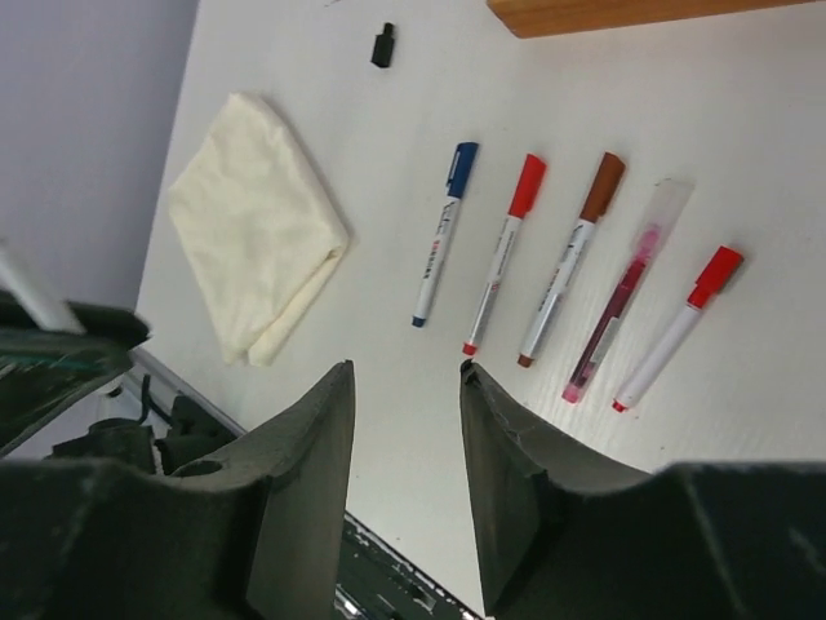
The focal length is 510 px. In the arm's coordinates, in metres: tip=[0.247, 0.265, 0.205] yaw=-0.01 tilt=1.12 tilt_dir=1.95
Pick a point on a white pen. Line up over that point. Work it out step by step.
White pen: at (466, 151)
Where the gripper would land: (608, 364)
Offset right in the picture ≈ -0.090 m
Offset up in the picture ≈ 0.150 m
Picture right, in the arm's axes = (cos(yaw), sin(yaw)) = (cos(-0.01), sin(-0.01)) = (1.000, -0.010)
Picture up, in the arm's axes = (-sin(yaw), cos(yaw)) = (0.010, 1.000)
Move = offset right × picture right + offset up × picture up = -0.090 × (1.000, -0.010) + 0.150 × (0.010, 1.000) = (-0.088, 0.151) m
Target = tip + move = (0.247, 0.265) + (-0.088, 0.151) = (0.159, 0.416) m
Length of the move = √((-0.088)² + 0.151²) = 0.175 m
Lined up before the move (within 0.02 m)? 0.175 ≥ 0.02, so no
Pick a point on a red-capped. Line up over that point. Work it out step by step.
Red-capped: at (534, 168)
Where the gripper would land: (608, 364)
Offset right in the picture ≈ -0.038 m
Offset up in the picture ≈ 0.127 m
Picture right, in the arm's axes = (cos(yaw), sin(yaw)) = (cos(-0.01), sin(-0.01)) = (1.000, -0.010)
Picture up, in the arm's axes = (-sin(yaw), cos(yaw)) = (0.010, 1.000)
Move = offset right × picture right + offset up × picture up = -0.038 × (1.000, -0.010) + 0.127 × (0.010, 1.000) = (-0.037, 0.127) m
Target = tip + move = (0.247, 0.265) + (-0.037, 0.127) = (0.210, 0.392) m
Length of the move = √((-0.037)² + 0.127²) = 0.132 m
Lined up before the move (within 0.02 m)? 0.132 ≥ 0.02, so no
